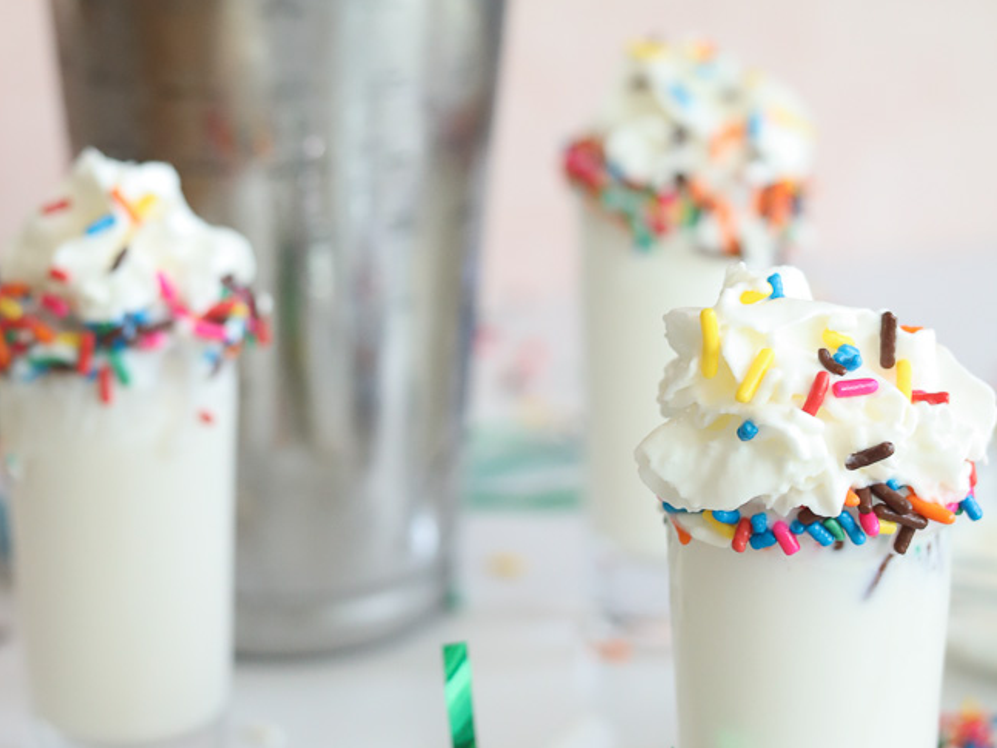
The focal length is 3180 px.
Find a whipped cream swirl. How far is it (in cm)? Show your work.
Location: (698, 151)
Opposite edges: (604, 110), (802, 198)
Span in pixels = √((802 - 604)² + (198 - 110)²) = 217 px
Physical span ≈ 4.1 cm
Distance = focal length × physical span / span in pixels = 3180 × 4.1 / 217 = 60.1 cm
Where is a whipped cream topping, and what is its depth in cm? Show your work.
Location: (124, 244)
Opposite edges: (17, 235), (253, 258)
Span in pixels = √((253 - 17)² + (258 - 235)²) = 237 px
Physical span ≈ 4.1 cm
Distance = focal length × physical span / span in pixels = 3180 × 4.1 / 237 = 55.0 cm
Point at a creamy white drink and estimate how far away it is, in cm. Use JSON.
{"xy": [119, 485], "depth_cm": 55.1}
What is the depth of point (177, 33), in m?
0.60
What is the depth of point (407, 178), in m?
0.62
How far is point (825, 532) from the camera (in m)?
0.46
